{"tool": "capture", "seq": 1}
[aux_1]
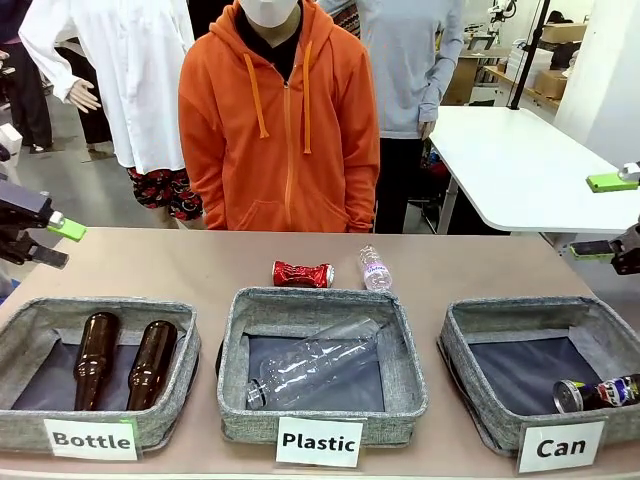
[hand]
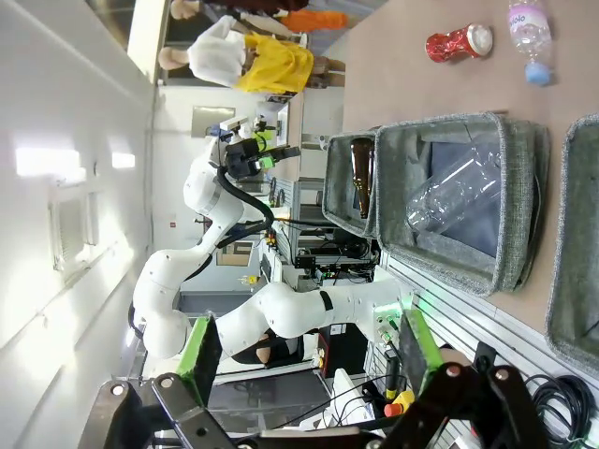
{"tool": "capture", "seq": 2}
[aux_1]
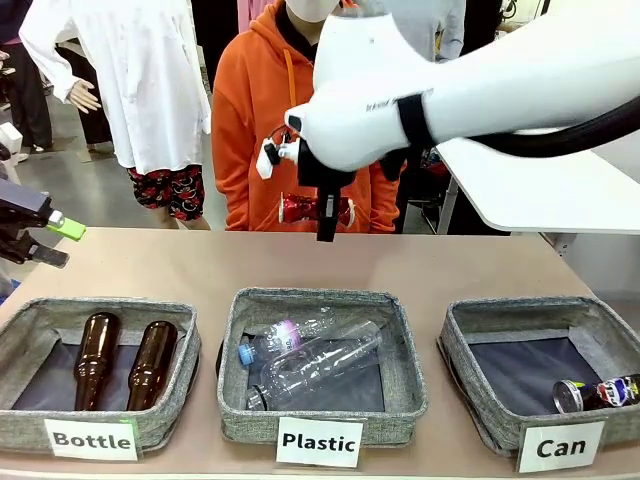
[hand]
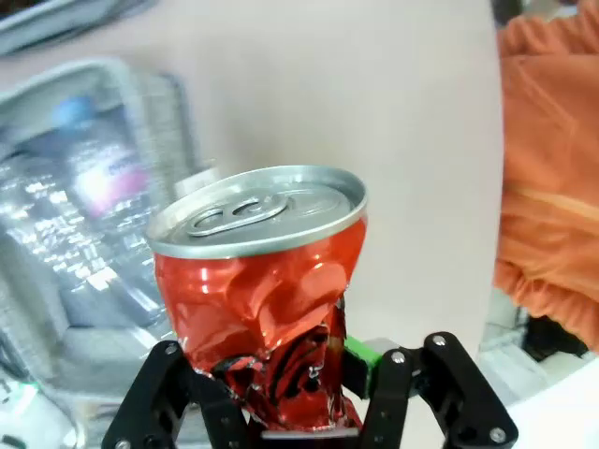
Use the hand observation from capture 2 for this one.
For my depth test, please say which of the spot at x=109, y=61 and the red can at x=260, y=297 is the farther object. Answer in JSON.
{"value": "spot at x=109, y=61"}
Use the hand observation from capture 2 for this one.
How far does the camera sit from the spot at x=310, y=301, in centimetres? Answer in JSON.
{"value_cm": 9.0}
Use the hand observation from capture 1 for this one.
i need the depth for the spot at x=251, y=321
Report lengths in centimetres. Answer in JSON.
{"value_cm": 86.4}
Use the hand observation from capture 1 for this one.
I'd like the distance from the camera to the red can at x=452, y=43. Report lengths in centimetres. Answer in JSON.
{"value_cm": 43.3}
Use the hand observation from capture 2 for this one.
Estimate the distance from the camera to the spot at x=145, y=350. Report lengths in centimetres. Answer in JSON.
{"value_cm": 31.5}
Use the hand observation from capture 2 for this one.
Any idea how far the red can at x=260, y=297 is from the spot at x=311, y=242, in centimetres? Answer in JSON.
{"value_cm": 1.9}
